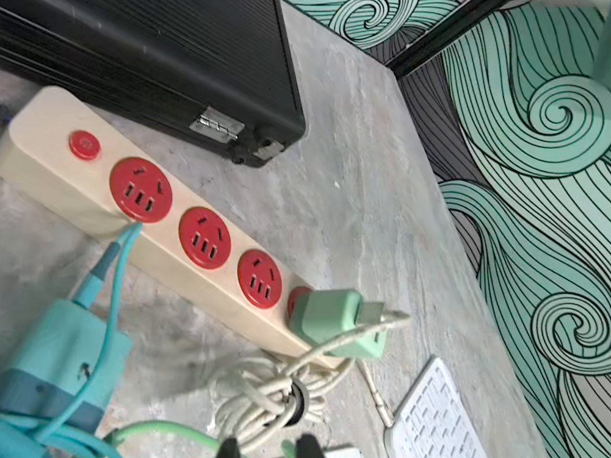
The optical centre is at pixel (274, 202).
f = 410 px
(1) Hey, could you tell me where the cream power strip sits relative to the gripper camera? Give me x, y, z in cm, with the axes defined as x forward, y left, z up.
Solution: (20.2, 10.1, 2.7)
